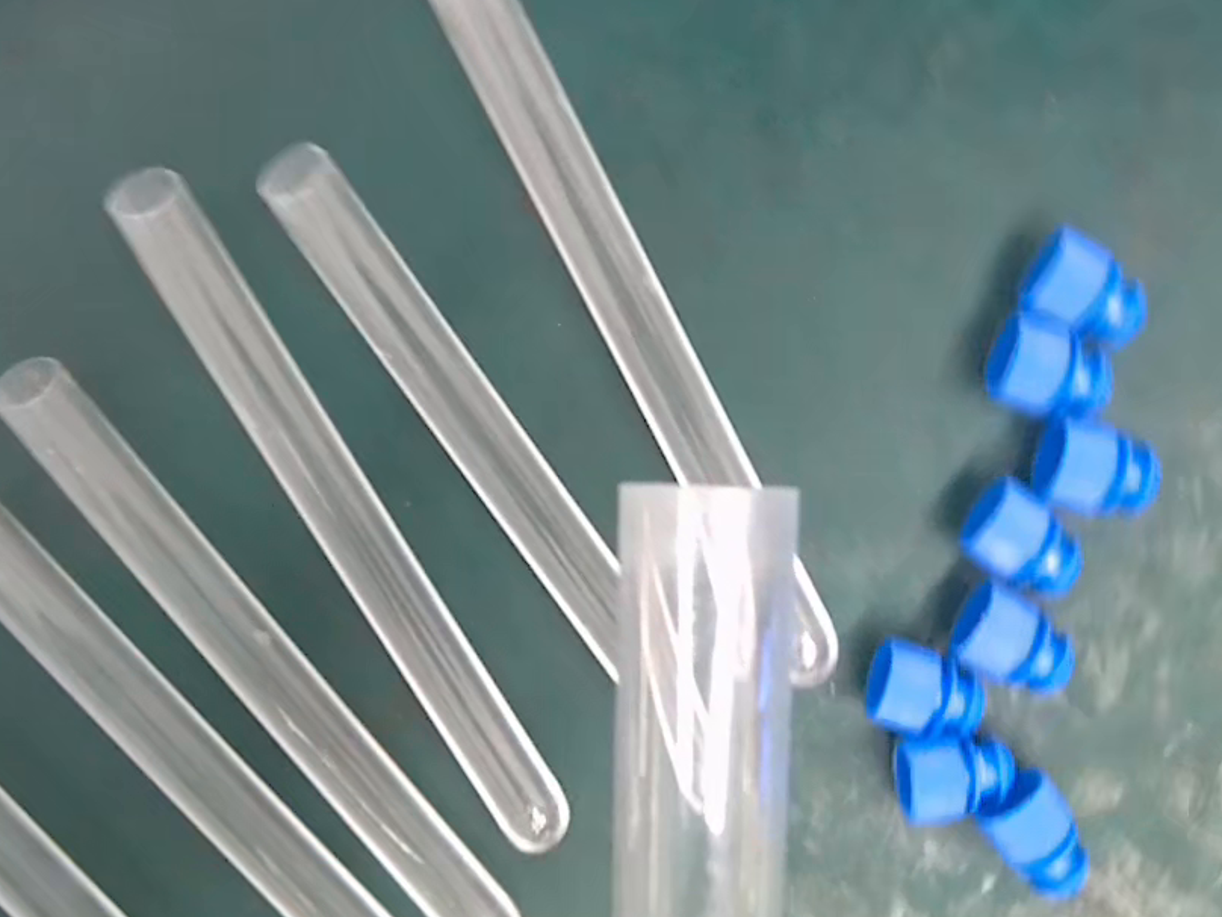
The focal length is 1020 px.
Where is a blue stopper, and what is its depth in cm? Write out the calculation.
Location: (1021, 543)
Endpoints: (976, 499), (1068, 591)
Size in the image = √((1068 - 976)² + (591 - 499)²) = 130 px
True size ≈ 2.4 cm
Distance = focal length · true size / size in the image = 1020 · 2.4 / 130 = 18.8 cm
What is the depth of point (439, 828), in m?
0.209
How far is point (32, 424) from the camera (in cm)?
21.4
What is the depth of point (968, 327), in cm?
19.7
